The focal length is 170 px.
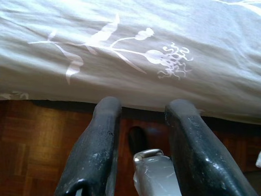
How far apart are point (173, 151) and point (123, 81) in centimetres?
19.4

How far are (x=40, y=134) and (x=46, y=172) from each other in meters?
0.16

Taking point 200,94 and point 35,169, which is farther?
point 35,169

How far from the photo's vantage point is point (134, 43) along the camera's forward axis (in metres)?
0.25

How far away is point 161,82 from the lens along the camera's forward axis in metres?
0.26

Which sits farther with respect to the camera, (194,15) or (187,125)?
(194,15)

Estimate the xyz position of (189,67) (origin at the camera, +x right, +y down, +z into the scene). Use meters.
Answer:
(0.084, -0.044, 0.244)

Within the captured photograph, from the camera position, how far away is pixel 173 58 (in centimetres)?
24.3

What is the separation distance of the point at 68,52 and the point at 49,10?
0.08 meters

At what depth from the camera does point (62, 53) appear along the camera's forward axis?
0.26 metres

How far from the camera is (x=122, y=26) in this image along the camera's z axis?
0.841 feet

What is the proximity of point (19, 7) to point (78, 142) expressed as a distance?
308mm

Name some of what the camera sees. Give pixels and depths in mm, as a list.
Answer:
- wooden floor (37, 139): 692 mm

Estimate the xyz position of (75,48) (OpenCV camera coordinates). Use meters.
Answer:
(-0.091, -0.077, 0.260)

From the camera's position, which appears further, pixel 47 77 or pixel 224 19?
pixel 47 77

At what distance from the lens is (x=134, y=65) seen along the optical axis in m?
0.25

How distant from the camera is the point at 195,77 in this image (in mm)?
251

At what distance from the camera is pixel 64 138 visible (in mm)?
691
